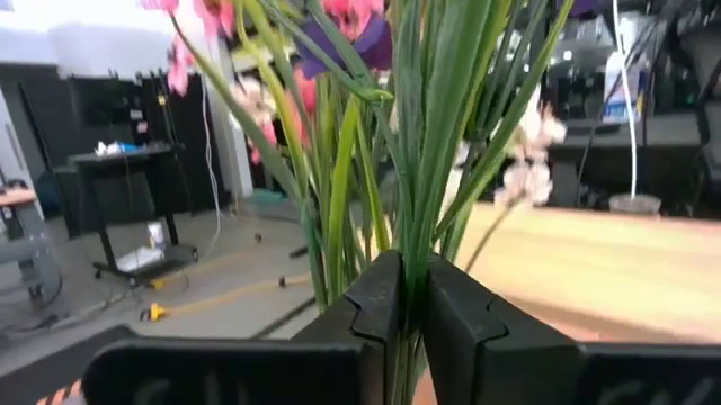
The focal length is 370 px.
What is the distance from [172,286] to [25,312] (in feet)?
2.832

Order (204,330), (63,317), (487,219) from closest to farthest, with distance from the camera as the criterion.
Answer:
(487,219), (204,330), (63,317)

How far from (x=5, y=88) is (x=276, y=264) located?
2744mm

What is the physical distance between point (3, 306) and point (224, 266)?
1.396 m

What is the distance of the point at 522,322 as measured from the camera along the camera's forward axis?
0.064 m

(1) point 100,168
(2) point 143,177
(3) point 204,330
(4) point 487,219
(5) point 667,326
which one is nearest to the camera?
(5) point 667,326

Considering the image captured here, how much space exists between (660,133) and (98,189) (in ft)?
10.822

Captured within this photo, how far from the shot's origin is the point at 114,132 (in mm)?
2715

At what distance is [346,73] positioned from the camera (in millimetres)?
112

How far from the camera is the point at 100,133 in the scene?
8.748 feet

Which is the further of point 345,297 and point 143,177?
point 143,177

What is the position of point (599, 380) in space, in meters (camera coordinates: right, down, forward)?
(0.023, 0.017, 0.035)

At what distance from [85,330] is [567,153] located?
264.3 centimetres

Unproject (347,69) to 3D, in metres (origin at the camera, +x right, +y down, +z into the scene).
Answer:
(-0.005, -0.043, 0.115)

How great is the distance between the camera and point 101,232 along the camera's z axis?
9.066ft

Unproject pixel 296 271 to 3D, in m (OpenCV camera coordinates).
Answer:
(-0.505, 0.495, 2.752)

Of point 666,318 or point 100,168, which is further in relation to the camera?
point 100,168

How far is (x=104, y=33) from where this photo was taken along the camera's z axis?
11.633ft

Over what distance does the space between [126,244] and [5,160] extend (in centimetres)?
111.9

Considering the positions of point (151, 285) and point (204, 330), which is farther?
point (151, 285)

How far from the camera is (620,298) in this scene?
215mm

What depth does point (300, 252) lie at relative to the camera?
3096 mm

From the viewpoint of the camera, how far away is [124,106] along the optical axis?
2.698 meters
